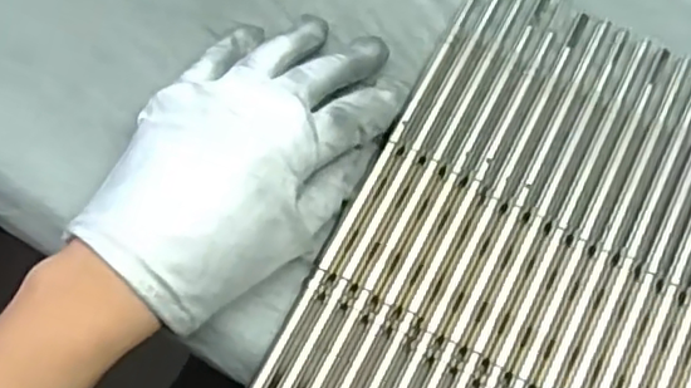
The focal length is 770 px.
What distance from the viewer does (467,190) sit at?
33.4cm

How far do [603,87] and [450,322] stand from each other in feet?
0.439

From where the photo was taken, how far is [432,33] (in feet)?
1.196

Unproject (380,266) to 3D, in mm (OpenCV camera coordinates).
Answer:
(14, 30, 317)

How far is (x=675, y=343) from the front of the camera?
320 mm

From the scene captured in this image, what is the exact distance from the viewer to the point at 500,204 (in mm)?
333

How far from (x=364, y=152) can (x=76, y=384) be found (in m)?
0.151

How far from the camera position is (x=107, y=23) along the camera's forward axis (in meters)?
0.344

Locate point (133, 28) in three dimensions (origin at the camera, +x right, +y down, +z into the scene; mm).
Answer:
(-97, -76, 345)

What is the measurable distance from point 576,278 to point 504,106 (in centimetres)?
8.2

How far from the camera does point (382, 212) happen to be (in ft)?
1.068

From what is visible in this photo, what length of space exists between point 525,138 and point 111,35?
7.53 inches

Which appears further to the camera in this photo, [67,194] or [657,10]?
[657,10]

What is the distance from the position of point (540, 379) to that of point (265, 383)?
0.355 feet

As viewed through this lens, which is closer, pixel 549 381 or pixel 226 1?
pixel 549 381

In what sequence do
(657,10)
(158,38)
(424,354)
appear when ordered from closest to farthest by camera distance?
(424,354) < (158,38) < (657,10)

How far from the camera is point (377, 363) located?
304 mm

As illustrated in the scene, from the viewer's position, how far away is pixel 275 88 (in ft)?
1.022

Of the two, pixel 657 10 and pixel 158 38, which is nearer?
pixel 158 38

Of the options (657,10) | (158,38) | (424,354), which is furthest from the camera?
(657,10)

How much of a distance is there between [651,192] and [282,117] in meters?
0.166

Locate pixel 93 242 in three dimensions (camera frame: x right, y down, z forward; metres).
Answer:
(-0.092, 0.018, 0.273)

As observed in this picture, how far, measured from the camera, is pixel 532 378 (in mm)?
308
